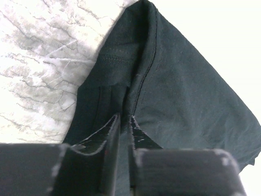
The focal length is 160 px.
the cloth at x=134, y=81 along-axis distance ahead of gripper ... 0.015 m.
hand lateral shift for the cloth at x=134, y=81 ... 0.010 m to the right.
